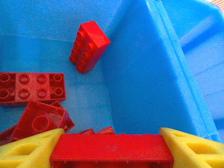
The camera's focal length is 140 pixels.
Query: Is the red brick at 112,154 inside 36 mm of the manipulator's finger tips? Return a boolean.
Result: true
